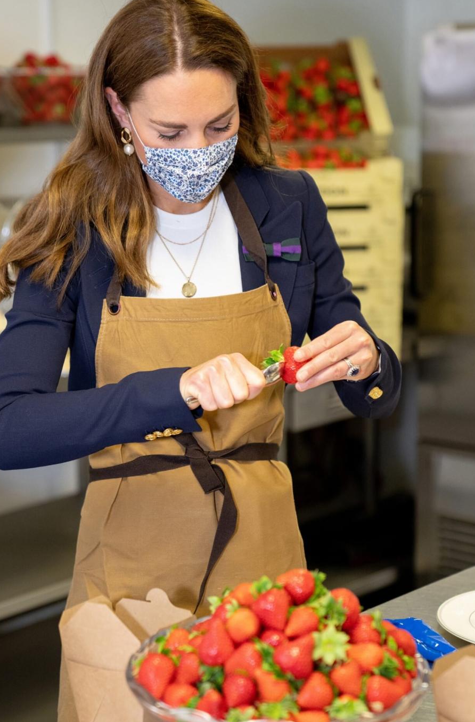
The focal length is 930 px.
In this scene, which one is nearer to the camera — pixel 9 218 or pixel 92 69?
pixel 92 69

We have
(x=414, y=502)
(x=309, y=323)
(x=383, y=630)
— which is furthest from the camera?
(x=414, y=502)

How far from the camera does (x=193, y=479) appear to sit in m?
1.39

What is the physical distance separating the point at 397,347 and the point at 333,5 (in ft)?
4.71

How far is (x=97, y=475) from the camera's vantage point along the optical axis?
56.1 inches

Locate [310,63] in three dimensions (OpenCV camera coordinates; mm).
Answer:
(264, -1073, 3342)

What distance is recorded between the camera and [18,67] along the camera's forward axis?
8.67 feet

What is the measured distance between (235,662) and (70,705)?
0.58 meters

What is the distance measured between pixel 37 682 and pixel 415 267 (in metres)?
1.76

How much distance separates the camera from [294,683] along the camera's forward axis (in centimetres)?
84

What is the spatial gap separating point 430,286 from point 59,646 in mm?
1659

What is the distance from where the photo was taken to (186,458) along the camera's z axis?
1.40m

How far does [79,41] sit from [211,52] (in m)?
1.89

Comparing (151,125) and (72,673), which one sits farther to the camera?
(151,125)

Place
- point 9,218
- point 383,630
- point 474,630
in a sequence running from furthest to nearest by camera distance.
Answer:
point 9,218 → point 474,630 → point 383,630

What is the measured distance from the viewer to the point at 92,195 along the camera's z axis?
1.44 metres

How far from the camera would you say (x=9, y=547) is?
2.72 meters

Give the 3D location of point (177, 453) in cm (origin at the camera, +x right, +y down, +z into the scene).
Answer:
(-9, 14, 141)

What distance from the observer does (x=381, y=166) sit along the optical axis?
3.07 metres

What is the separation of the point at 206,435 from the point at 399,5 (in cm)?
298

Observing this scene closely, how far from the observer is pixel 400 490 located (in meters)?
3.90

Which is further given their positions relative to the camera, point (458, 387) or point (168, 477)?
point (458, 387)

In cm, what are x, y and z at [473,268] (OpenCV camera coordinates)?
(77, -30, 304)
